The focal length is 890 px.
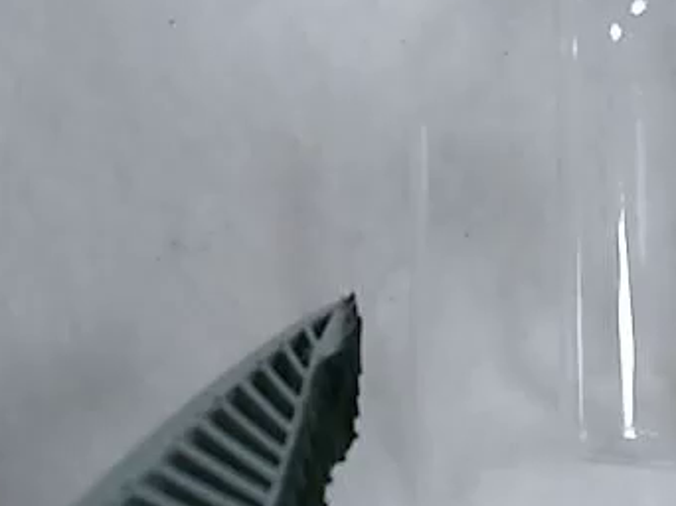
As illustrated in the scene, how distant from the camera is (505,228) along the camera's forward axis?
0.555 feet

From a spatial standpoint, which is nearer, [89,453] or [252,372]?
[252,372]

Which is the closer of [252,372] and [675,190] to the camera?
[252,372]

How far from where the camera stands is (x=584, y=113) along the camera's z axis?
0.171 meters

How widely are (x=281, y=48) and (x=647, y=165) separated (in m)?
0.076

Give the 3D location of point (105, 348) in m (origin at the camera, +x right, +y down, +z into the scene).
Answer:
(-0.042, 0.017, 0.169)

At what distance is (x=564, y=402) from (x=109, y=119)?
0.333ft

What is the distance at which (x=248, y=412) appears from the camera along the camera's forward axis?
0.109 metres

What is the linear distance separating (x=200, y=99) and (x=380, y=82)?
35 mm

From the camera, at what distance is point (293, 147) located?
17.3 centimetres

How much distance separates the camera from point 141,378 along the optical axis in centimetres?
16.8

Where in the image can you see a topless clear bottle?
(675, 153)

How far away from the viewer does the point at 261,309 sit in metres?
0.169

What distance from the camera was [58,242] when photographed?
17.3 centimetres

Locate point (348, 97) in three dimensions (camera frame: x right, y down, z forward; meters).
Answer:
(0.002, -0.031, 0.174)

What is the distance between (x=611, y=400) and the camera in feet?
0.537

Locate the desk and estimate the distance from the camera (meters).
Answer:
[95, 10], 0.179 meters

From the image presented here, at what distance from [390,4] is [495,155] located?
37 mm
